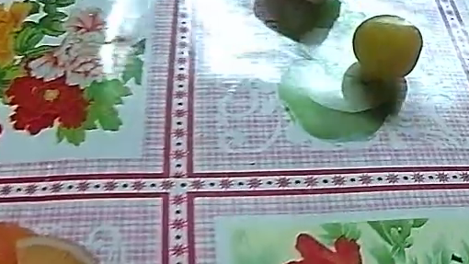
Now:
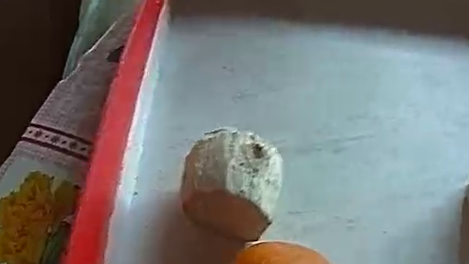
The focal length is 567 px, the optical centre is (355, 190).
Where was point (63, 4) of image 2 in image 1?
out of view
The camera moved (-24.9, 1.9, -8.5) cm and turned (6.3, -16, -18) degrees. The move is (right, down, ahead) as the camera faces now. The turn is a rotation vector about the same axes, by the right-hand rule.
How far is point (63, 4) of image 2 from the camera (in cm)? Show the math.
Same point in image 1: out of view, so can't triangulate
Depth by eye ≈ 31.2 cm
